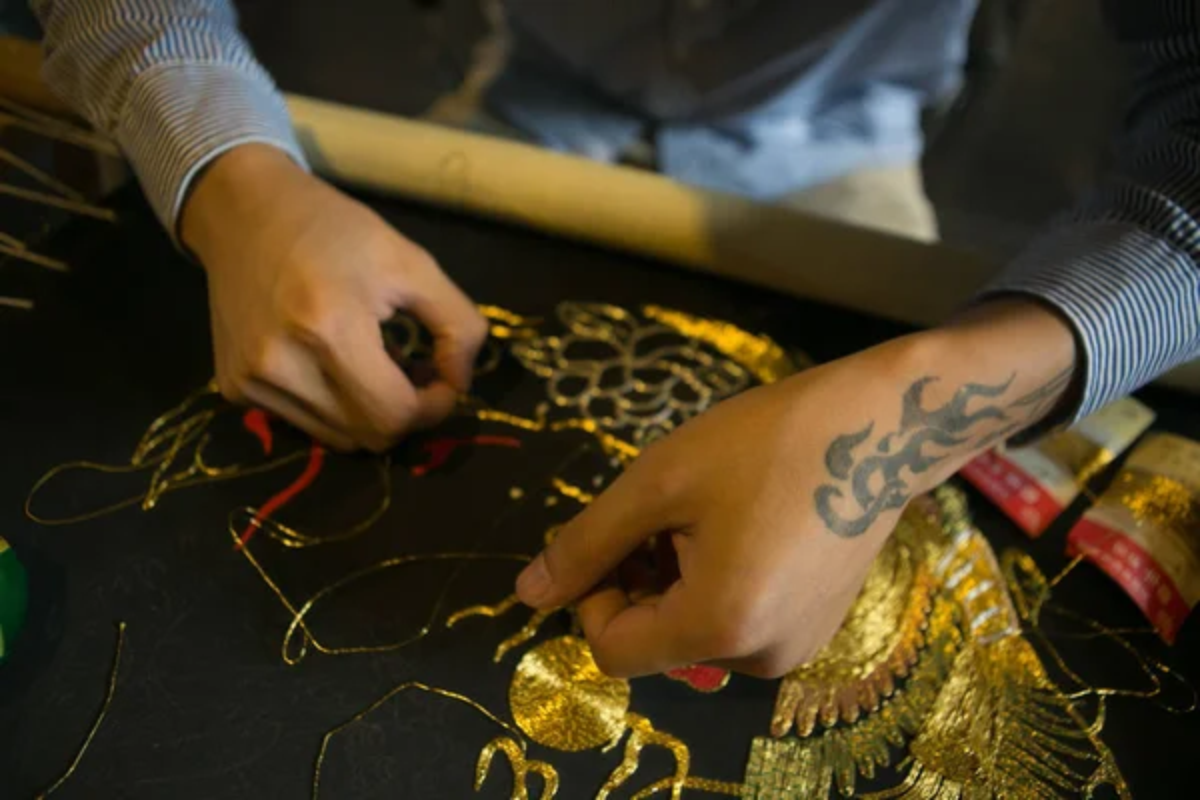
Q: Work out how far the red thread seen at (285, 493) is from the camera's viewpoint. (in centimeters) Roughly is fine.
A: 44
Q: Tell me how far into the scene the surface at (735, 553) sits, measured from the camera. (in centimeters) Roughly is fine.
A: 36
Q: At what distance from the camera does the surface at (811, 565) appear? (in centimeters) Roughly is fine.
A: 36
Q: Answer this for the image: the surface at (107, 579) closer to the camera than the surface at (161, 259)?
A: Yes.
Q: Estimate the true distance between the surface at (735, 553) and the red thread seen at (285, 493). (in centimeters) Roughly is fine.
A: 16
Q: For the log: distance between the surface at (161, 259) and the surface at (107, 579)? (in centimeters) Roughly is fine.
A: 15
